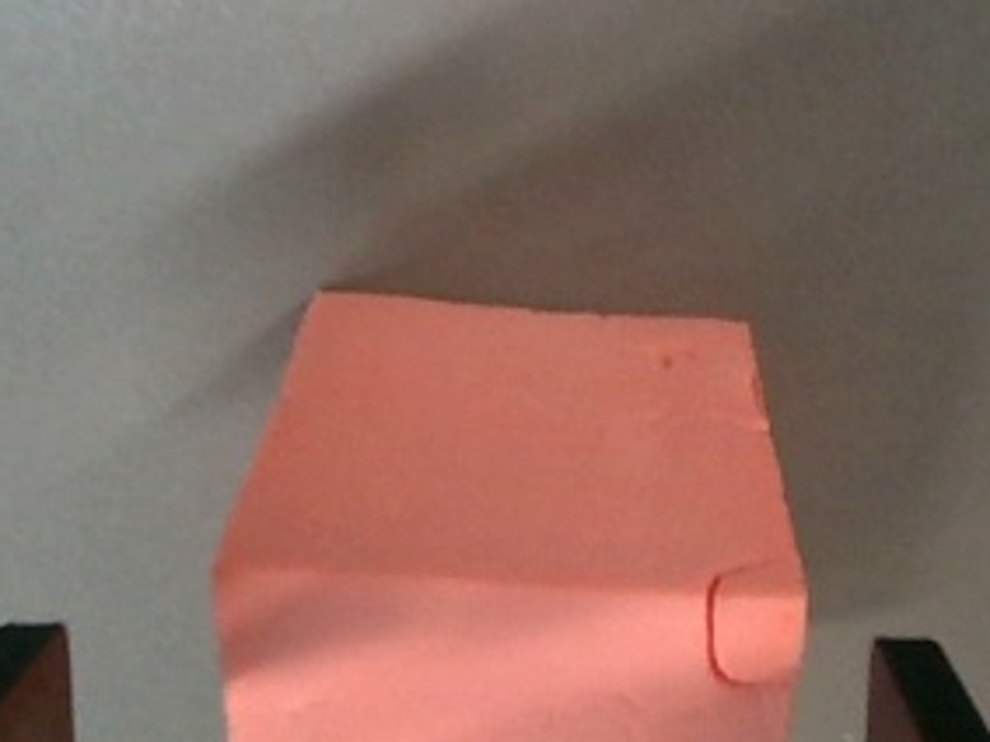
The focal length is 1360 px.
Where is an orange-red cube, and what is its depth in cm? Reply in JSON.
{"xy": [505, 652], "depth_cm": 14.4}
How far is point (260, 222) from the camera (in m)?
0.190
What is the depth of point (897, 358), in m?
0.196
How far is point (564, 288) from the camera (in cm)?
19.3
